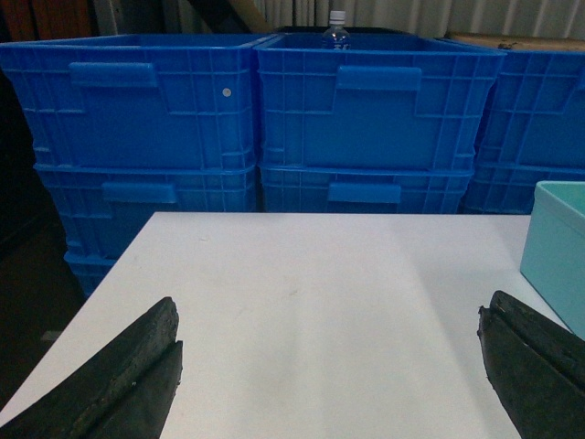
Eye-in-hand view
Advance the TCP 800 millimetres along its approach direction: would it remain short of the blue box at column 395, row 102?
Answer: no
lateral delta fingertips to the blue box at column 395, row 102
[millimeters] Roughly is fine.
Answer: 117 millimetres to the right
